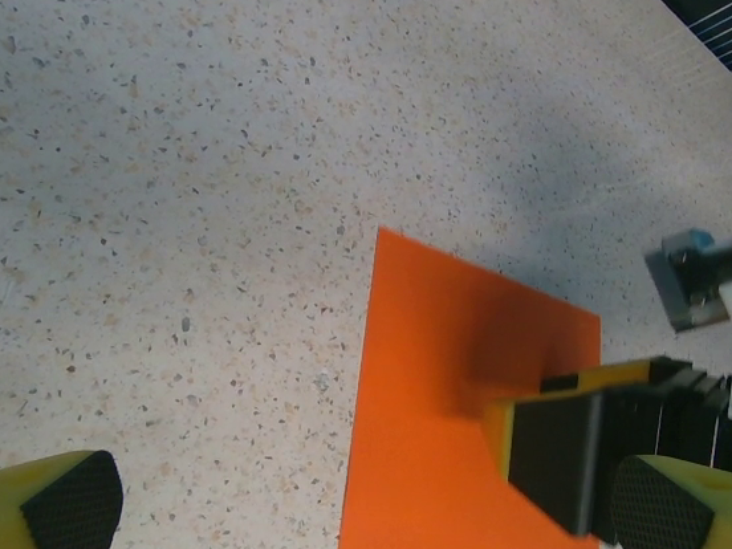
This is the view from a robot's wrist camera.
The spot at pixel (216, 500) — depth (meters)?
Close to 0.189 m.
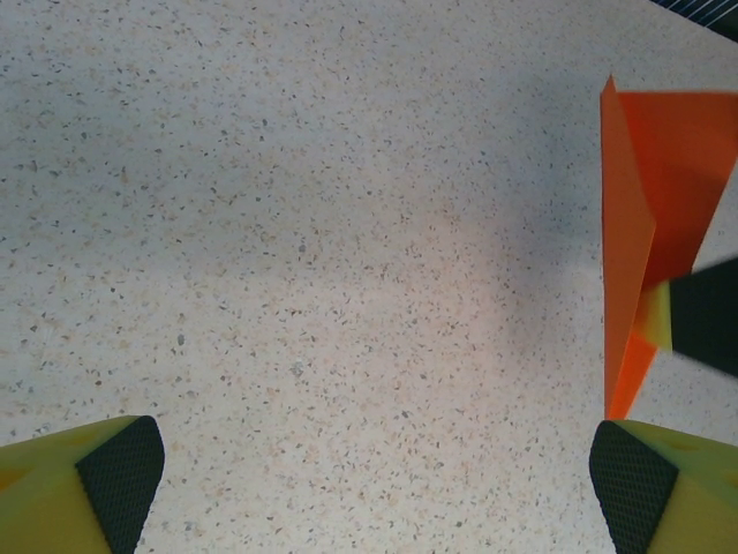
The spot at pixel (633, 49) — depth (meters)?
Close to 0.480 m.
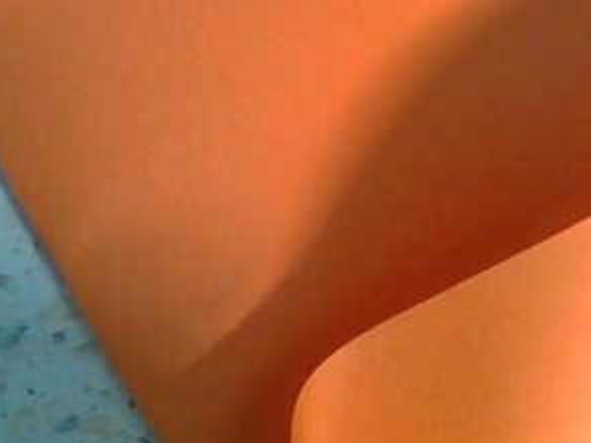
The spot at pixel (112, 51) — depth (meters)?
Close to 0.089 m.
